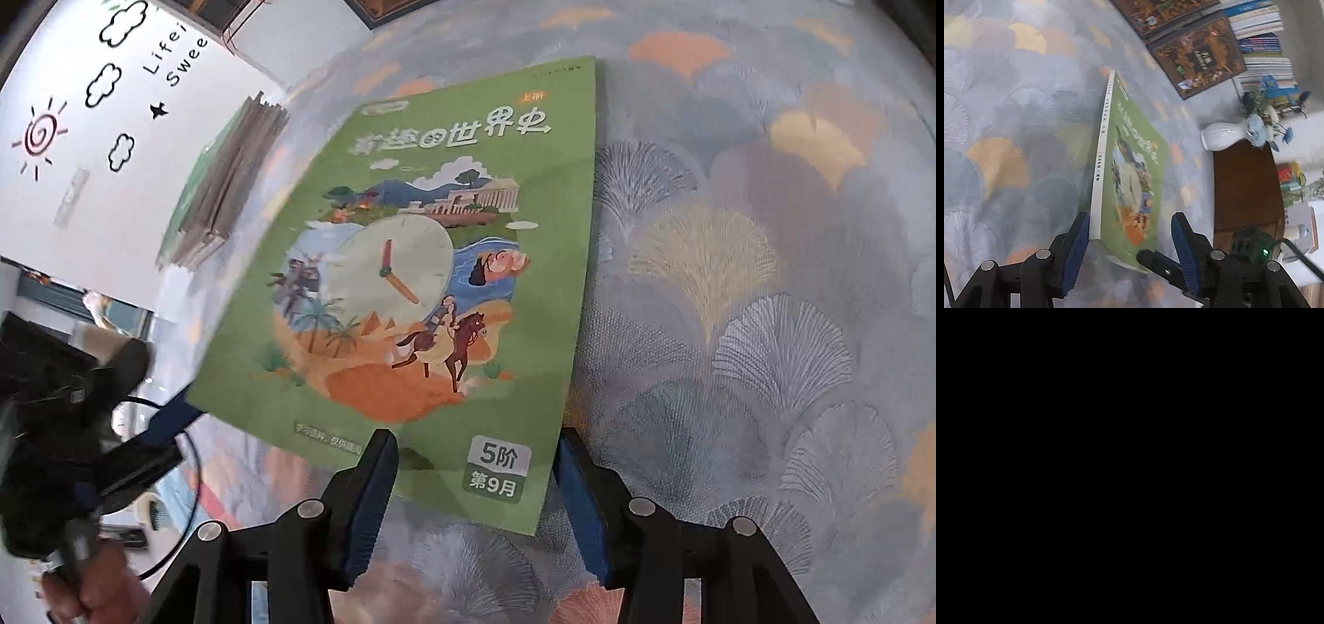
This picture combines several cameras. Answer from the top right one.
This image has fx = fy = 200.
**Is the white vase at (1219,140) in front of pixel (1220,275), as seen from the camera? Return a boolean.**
false

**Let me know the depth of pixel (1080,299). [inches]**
~5.7 in

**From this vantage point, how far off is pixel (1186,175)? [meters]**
~0.413 m

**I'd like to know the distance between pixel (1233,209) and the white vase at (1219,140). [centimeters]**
~22.7 cm

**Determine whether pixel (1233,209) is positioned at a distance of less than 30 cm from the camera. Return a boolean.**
false

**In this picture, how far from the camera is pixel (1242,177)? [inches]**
~23.7 in

